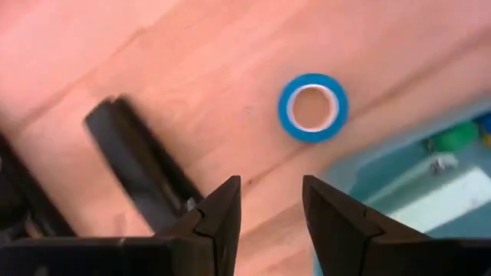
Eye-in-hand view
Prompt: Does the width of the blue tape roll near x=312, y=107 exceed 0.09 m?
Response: No.

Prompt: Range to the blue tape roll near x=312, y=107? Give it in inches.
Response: I'd estimate 9.2 in.

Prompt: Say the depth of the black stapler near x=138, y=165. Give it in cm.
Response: Maybe 22.7 cm.

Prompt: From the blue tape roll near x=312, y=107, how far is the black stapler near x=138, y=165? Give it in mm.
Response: About 170 mm apart.

